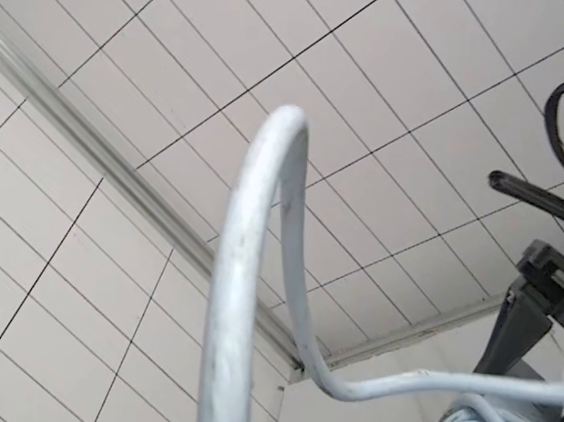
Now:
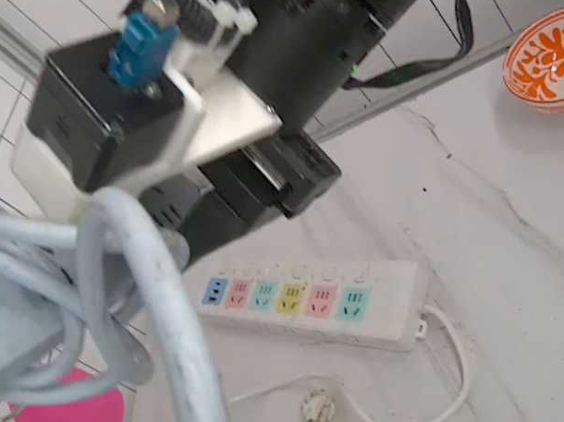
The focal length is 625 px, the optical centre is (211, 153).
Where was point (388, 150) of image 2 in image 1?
hidden
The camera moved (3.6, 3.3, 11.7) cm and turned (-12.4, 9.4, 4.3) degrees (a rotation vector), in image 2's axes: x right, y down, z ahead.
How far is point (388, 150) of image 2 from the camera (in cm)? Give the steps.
Same point in image 1: hidden, so can't triangulate
Estimated depth ≈ 73.9 cm
